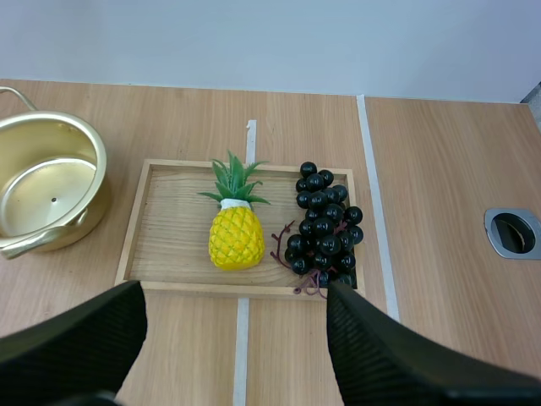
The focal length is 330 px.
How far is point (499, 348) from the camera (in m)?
0.350
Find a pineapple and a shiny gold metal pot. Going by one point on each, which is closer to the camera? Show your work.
Pineapple: at (235, 243), depth ≈ 31.8 cm
Shiny gold metal pot: at (55, 196), depth ≈ 39.4 cm
Compare the depths: 31.8 < 39.4
Closer to the camera: pineapple
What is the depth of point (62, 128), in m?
0.378
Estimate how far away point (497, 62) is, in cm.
45.2
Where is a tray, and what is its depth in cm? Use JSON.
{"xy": [164, 255], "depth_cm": 36.8}
